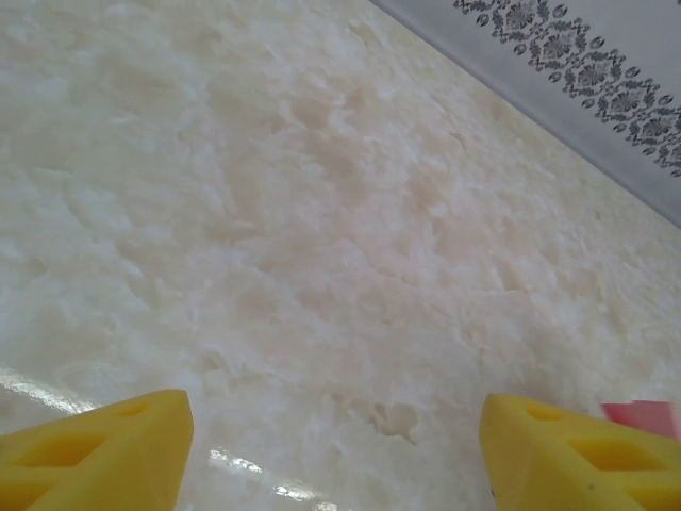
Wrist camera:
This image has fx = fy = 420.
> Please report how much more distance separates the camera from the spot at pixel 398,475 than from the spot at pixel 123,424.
around 234 millimetres
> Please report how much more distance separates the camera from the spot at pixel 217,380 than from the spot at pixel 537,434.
around 206 millimetres
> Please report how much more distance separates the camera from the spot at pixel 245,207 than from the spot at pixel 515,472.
around 247 millimetres
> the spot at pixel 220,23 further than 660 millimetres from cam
no
